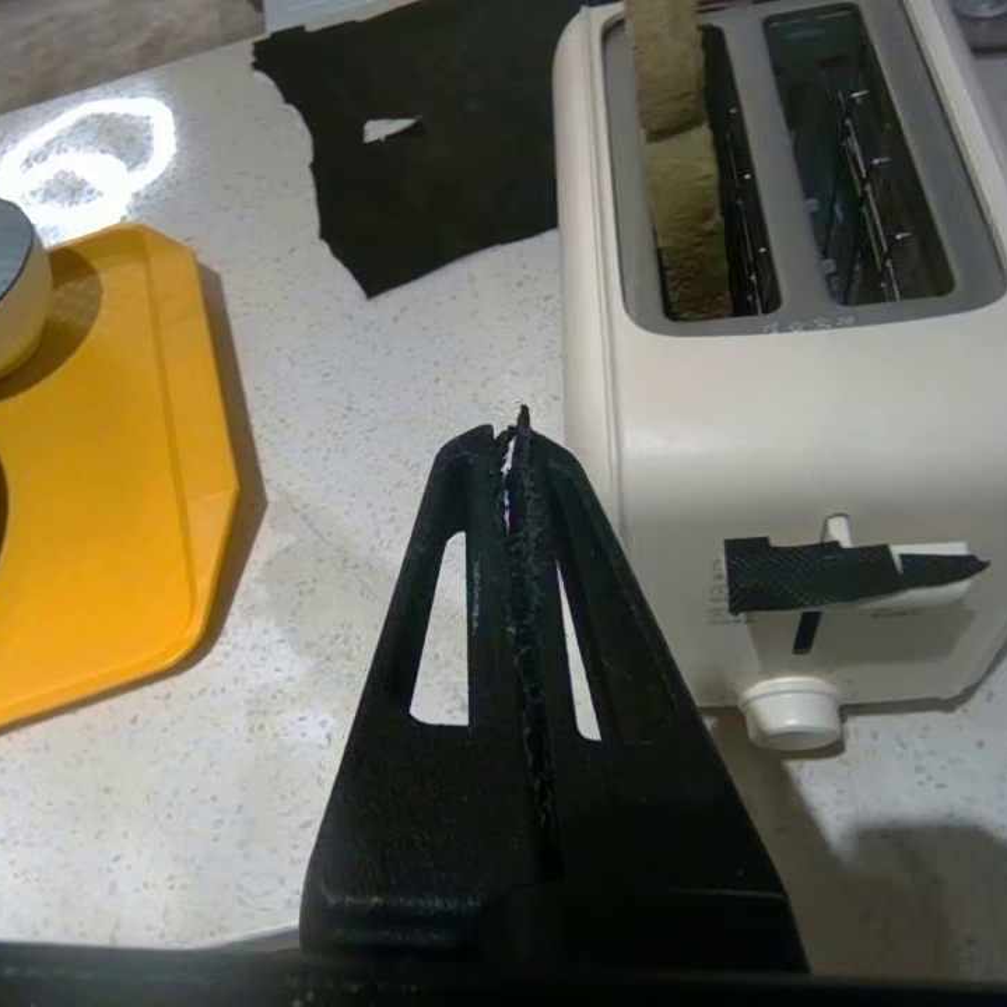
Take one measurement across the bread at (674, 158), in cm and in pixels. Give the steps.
Real span ≈ 1.8 cm
Opposite edges: (643, 162), (715, 154)
Apparent span = √((715 − 643)² + (162 − 154)²) = 72 px
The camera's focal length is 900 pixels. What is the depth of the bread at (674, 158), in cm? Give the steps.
Distance from the camera = focal length × real span / apparent span = 900 × 1.8 / 72 = 22.5 cm
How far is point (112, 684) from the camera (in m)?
0.391
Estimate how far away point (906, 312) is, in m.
0.225
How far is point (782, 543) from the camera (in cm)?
22.5
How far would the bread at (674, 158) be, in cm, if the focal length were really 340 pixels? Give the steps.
Distance from the camera = focal length × real span / apparent span = 340 × 1.8 / 72 = 8.5 cm
